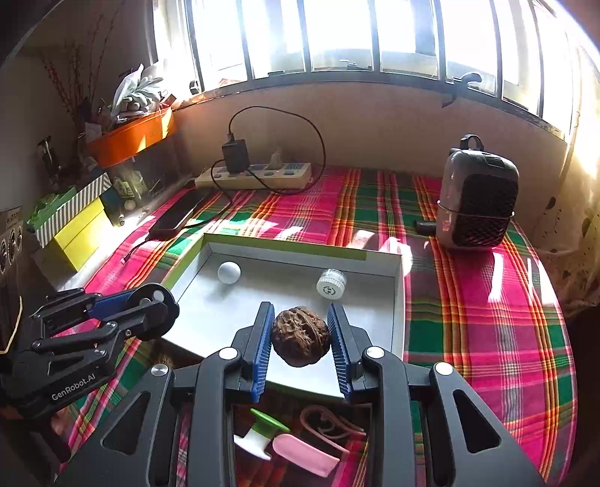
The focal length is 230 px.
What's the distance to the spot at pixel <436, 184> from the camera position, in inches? 15.9
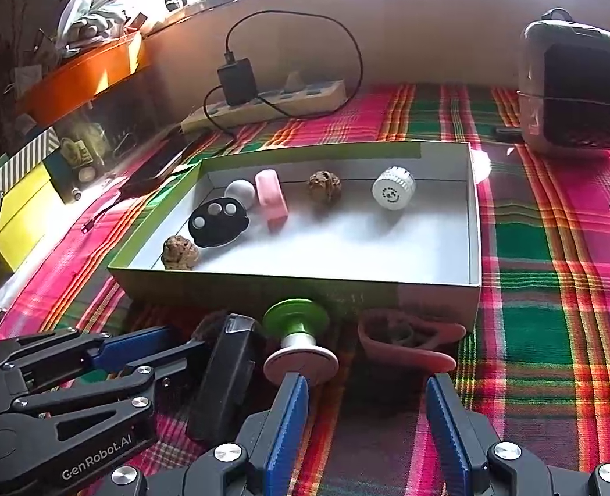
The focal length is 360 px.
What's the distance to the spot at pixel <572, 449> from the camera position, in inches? 4.0
